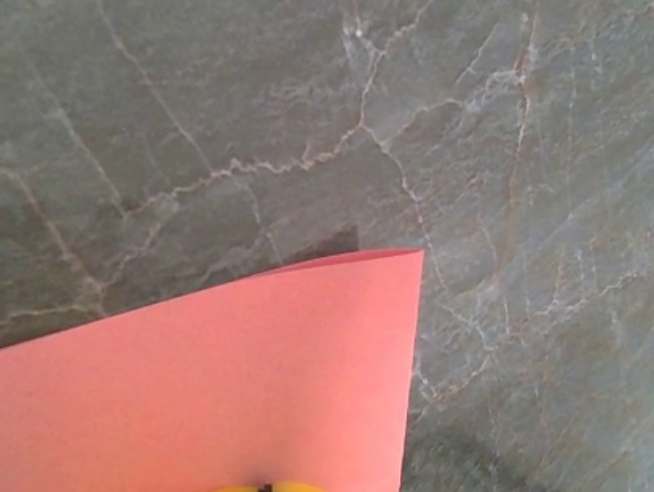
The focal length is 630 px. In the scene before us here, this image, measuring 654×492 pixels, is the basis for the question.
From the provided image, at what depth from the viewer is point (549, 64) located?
10.4 cm

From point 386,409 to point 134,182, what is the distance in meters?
0.054

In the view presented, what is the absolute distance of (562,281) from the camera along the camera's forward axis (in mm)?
126

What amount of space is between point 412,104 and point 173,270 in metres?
0.040

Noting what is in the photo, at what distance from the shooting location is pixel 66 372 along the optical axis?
0.064 meters

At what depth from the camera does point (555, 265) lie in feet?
0.403

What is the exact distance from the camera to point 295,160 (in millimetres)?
78

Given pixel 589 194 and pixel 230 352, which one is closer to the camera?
pixel 230 352

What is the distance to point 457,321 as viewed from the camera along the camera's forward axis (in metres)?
0.108

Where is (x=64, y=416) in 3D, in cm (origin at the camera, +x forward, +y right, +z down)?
(6.5, -2.9, 1.9)

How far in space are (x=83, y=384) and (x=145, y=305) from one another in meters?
0.011

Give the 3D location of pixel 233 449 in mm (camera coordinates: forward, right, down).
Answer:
(80, -12, 27)

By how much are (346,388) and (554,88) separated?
59 millimetres

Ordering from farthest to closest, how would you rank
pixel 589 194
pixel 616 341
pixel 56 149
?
1. pixel 616 341
2. pixel 589 194
3. pixel 56 149

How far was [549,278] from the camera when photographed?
12.2cm

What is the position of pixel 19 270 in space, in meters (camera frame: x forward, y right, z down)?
(0.060, -0.031, 0.002)

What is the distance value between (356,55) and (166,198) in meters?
0.030

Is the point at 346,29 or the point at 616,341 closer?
the point at 346,29

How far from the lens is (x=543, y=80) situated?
0.104 metres

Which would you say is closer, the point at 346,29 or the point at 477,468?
the point at 346,29

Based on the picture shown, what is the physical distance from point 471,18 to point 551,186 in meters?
0.037

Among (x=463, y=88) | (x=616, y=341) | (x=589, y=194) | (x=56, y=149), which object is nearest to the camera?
(x=56, y=149)

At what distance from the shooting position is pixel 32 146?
5.8cm
